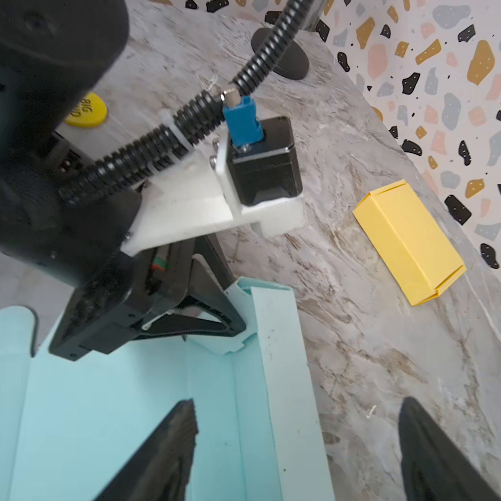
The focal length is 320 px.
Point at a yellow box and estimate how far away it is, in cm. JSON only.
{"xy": [420, 257], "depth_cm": 42.3}
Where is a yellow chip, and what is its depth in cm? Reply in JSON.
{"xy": [88, 114], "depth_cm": 33.3}
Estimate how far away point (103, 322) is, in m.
0.142
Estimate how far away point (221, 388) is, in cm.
26.8
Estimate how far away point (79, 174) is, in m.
0.133
